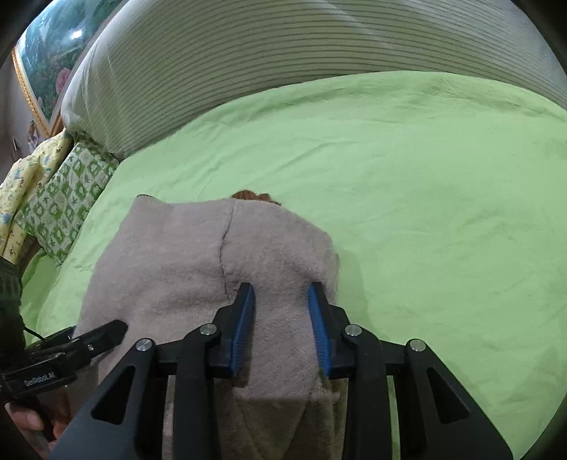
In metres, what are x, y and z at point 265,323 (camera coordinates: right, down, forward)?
(-0.008, 0.044, 0.103)

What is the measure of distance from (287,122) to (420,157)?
0.17 meters

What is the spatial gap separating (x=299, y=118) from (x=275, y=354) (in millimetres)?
259

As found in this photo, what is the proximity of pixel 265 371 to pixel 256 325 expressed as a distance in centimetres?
2.4

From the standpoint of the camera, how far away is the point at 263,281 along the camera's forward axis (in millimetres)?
116

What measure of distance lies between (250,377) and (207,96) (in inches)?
14.94

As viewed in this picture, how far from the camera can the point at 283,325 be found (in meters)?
0.10

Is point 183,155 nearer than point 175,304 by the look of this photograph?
No

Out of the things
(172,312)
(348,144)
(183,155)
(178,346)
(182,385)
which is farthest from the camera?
(183,155)

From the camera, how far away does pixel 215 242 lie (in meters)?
0.13

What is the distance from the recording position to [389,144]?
181 millimetres

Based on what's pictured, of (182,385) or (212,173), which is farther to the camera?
(212,173)

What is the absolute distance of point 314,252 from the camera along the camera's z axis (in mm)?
125

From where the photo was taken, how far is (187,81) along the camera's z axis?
271mm

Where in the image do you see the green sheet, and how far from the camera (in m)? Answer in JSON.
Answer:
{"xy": [425, 212], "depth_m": 0.135}

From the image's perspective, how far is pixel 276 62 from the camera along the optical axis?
236 mm

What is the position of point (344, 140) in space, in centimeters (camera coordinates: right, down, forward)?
(6.5, -9.9, 20.6)

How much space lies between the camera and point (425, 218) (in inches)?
5.24
